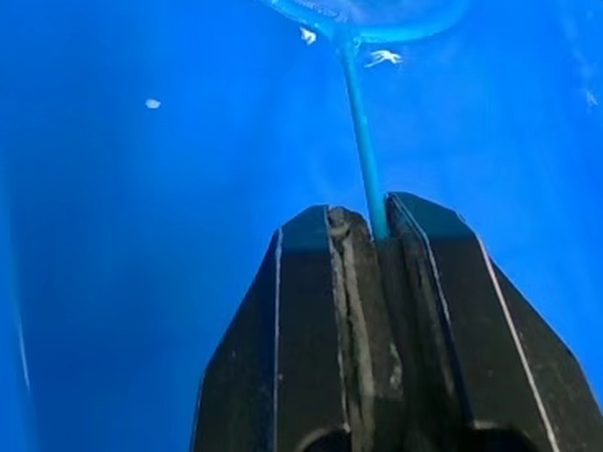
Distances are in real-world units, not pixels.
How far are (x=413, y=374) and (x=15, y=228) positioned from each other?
9.8 cm

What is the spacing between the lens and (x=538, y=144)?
17.3 cm

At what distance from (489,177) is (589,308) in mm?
43

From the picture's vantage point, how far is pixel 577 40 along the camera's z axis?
6.97 inches

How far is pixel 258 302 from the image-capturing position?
68 millimetres

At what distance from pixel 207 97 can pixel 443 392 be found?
10.6cm

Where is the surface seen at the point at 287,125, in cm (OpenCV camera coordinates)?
(-0.3, -2.4, 15.3)

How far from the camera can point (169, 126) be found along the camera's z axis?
147mm

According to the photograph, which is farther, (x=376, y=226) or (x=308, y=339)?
(x=376, y=226)

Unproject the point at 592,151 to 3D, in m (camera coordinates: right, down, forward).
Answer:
(0.081, -0.021, 0.175)

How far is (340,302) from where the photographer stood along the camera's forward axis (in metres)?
0.067

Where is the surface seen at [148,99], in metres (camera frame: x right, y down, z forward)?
(-0.035, -0.029, 0.148)

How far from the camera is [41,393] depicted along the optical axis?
0.392 ft

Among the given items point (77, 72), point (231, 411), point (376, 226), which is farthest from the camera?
point (77, 72)

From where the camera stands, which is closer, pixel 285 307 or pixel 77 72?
pixel 285 307

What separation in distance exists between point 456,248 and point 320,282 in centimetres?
1.6

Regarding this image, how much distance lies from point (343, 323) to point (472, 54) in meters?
0.125

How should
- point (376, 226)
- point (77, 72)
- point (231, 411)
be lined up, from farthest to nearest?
point (77, 72), point (376, 226), point (231, 411)

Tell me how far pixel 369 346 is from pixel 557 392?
0.059 feet

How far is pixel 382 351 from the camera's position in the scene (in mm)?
65

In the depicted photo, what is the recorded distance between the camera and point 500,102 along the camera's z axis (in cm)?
17.2

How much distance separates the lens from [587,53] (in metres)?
0.176

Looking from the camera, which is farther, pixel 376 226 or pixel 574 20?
pixel 574 20
